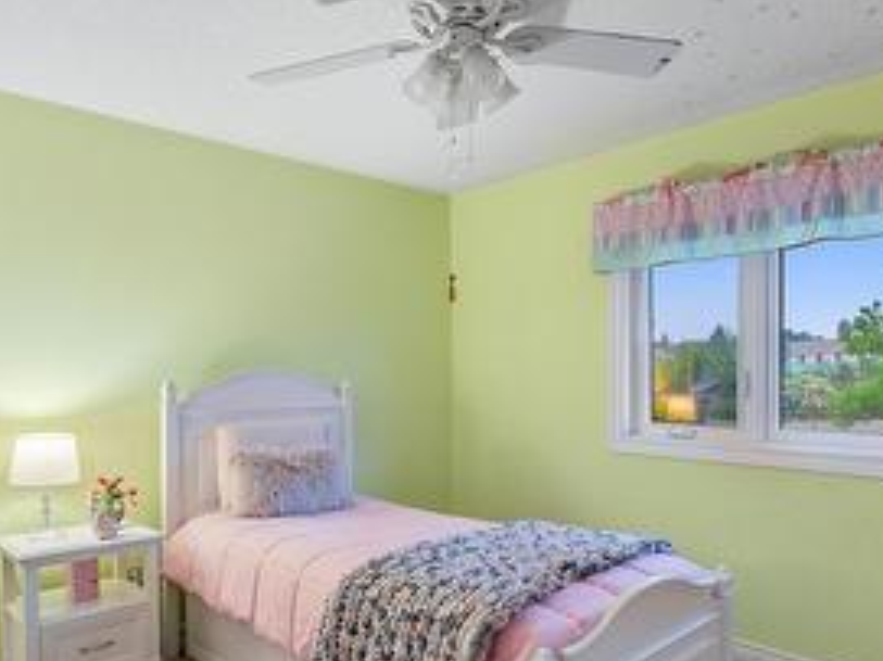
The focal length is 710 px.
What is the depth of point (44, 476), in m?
2.752
